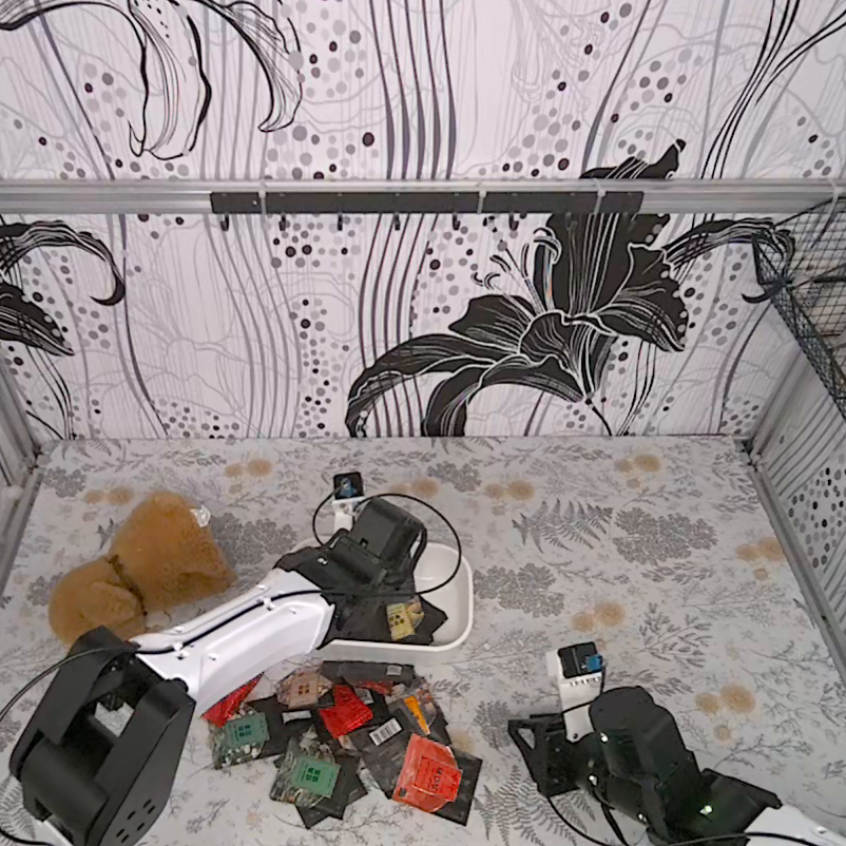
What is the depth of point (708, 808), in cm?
62.6
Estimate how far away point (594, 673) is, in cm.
75.8
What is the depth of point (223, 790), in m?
0.892
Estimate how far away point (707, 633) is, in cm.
101.9
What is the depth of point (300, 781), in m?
0.883
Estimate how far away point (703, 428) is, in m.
1.267
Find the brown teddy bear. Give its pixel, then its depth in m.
(166, 553), 0.969 m
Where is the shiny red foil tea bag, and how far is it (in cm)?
(229, 705), 93.1 cm
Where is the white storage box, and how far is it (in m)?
(443, 573), 1.077 m
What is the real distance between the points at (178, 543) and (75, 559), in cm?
22.2
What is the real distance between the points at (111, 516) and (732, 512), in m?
0.927
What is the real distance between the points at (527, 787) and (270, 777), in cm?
29.7
